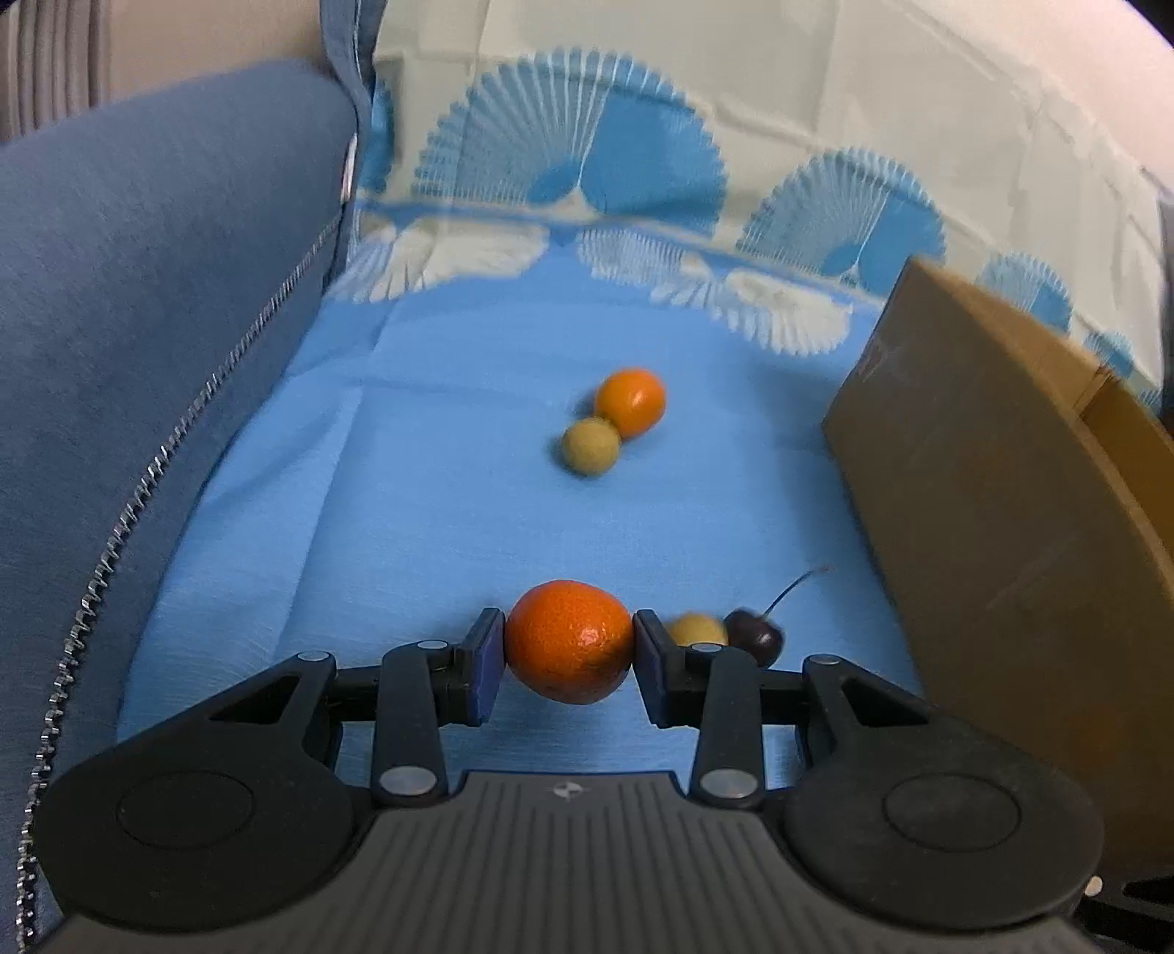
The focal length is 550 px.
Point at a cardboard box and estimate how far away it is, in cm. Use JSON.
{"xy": [1009, 478], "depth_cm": 18.1}
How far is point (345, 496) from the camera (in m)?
0.230
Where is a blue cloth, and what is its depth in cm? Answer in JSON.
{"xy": [397, 492], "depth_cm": 23.8}
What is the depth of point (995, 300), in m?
0.267
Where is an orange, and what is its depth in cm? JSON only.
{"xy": [569, 634], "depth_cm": 13.3}
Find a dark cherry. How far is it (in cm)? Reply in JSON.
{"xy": [752, 634], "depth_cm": 20.0}
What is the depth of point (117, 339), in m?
0.136
